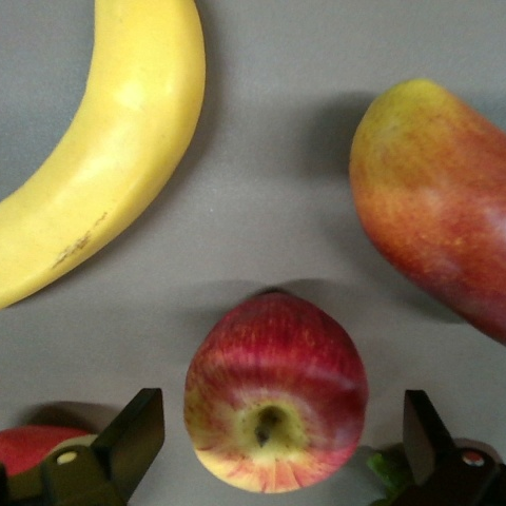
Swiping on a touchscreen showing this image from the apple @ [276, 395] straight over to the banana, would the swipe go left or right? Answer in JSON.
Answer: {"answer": "left"}
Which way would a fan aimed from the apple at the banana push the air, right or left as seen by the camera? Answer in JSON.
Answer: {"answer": "left"}
